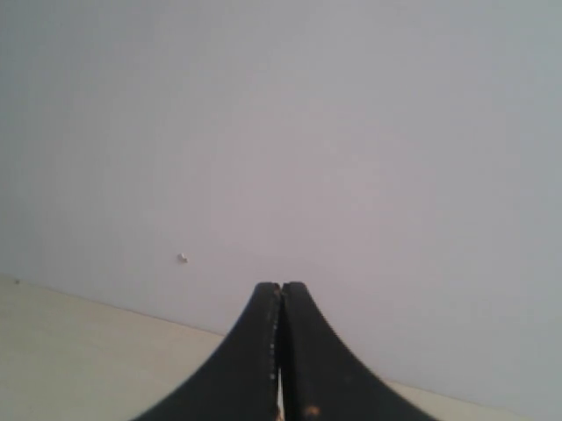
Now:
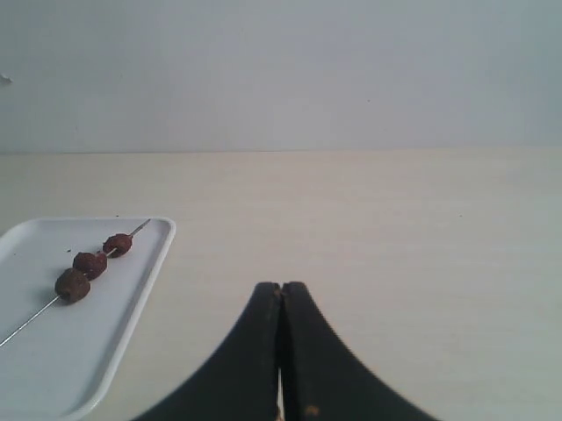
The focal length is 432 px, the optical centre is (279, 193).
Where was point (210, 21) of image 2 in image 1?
[386, 258]
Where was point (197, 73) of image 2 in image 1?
[361, 302]
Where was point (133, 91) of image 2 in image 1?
hidden
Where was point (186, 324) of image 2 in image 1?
out of view
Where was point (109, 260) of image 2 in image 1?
out of view
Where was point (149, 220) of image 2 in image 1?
out of view
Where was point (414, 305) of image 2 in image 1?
out of view
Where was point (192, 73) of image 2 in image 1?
[356, 301]
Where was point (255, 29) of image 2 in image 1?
[437, 275]
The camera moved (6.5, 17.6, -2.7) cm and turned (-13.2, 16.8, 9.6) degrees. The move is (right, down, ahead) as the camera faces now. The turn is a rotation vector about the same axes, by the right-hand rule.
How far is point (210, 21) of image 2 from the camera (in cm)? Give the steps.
In image 1: (386, 258)
Lens distortion: small
Without the rotation = (386, 258) rotated by (13.2, -16.8, -9.6) degrees = (258, 150)
Disparity in y = 150 − 21 = 129 px
Pixels from centre = 150 − 193 = -43 px
Depth = (focal length × move down − pixels from centre × move ahead) ÷ disparity = (432 × 17.6 − (-43) × (-2.7)) ÷ 129 = (7603.2 − 116.1) ÷ 129 = 7487.1 ÷ 129 = 58.0 cm
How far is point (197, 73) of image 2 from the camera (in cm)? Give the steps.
In image 1: (361, 302)
Lens distortion: small
Without the rotation = (361, 302) rotated by (13.2, -16.8, -9.6) degrees = (241, 195)
Disparity in y = 195 − 73 = 122 px
Pixels from centre = 195 − 193 = 2 px
Depth = (focal length × move down − pixels from centre × move ahead) ÷ disparity = (432 × 17.6 − 2 × (-2.7)) ÷ 122 = (7603.2 − (-5.4)) ÷ 122 = 7608.6 ÷ 122 = 62.4 cm
